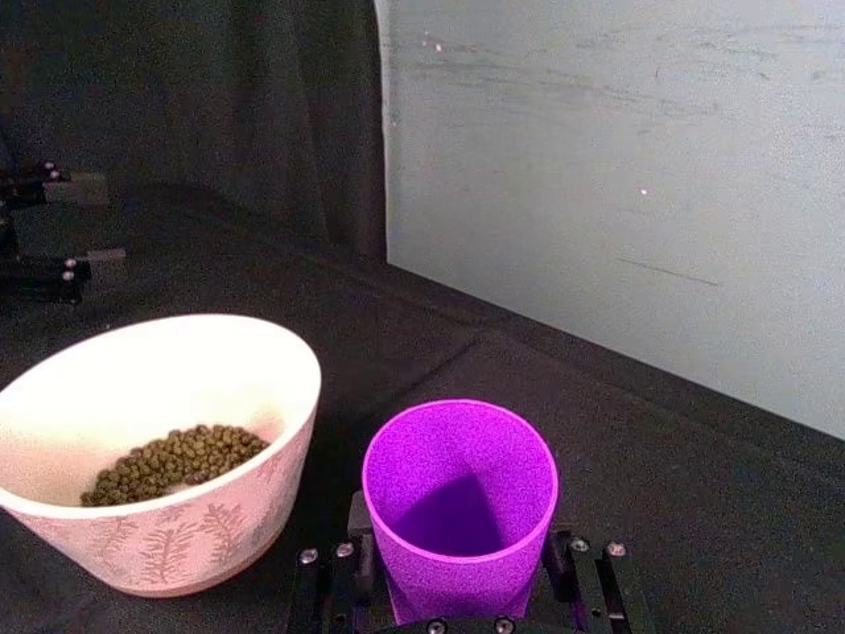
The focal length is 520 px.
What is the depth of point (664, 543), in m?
0.258
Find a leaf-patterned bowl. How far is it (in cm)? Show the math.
Location: (112, 392)
Edges: (160, 320), (160, 596)
Span in the image = 596 - 320 = 276 px
Actual span ≈ 13.0 cm
Distance = focal length * actual span / span in the image = 520 * 13.0 / 276 = 24.5 cm
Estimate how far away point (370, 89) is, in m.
0.773
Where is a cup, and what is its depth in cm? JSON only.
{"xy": [458, 476], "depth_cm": 16.4}
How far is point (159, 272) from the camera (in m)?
0.510
